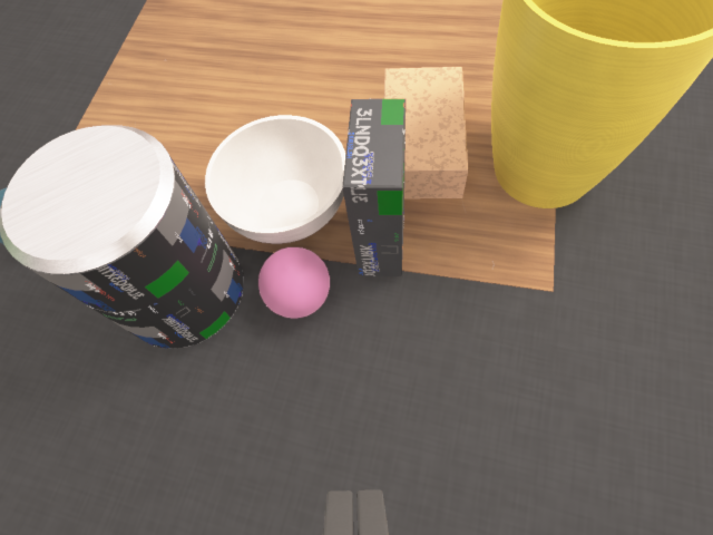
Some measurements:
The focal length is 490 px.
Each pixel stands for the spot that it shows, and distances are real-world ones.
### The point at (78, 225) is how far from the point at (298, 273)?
About 10 cm.

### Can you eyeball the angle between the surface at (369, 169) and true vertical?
About 90°.

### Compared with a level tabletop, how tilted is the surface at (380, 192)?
About 88°.

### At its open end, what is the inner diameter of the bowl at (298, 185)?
About 8 cm.

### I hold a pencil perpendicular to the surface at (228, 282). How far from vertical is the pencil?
About 90°.

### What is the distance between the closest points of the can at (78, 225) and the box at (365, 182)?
About 7 cm.

